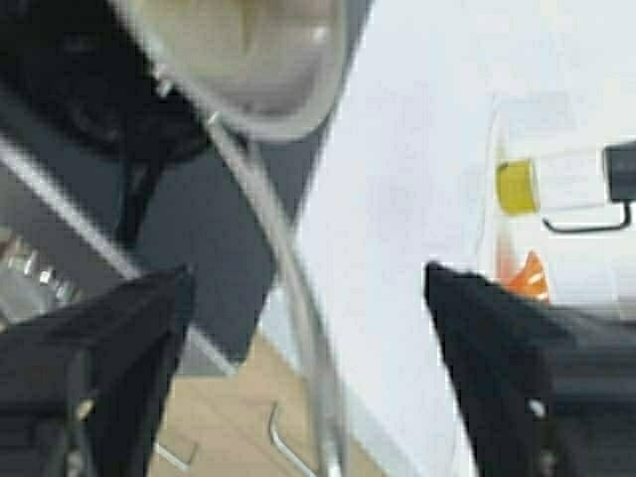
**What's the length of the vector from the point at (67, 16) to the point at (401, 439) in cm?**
39.9 cm.

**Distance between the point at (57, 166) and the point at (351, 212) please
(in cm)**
25.5 cm.

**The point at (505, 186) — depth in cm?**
87.8 cm.

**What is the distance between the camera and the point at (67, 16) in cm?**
27.9 cm.

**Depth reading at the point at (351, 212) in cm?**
48.6 cm.

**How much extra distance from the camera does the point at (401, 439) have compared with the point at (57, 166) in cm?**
26.7 cm.

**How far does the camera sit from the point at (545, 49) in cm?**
84.1 cm.

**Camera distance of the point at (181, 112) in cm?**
33.1 cm.

